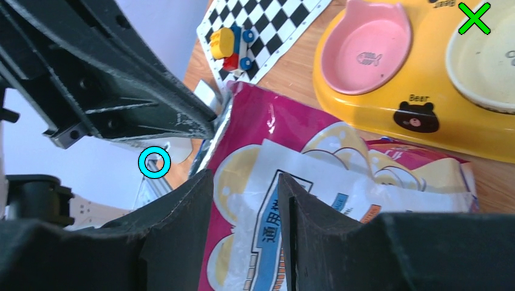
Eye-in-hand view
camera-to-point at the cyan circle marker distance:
920 millimeters
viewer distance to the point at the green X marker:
271 millimeters
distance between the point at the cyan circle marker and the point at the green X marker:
894 millimeters
